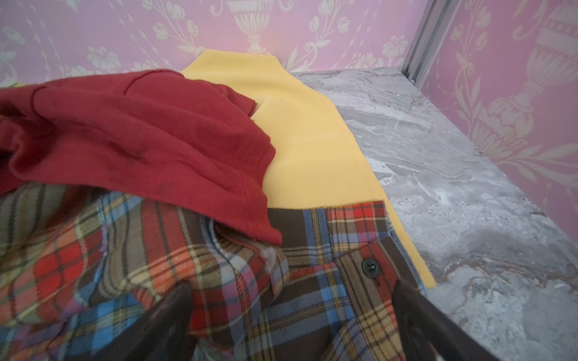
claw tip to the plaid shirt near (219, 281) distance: 0.03 m.
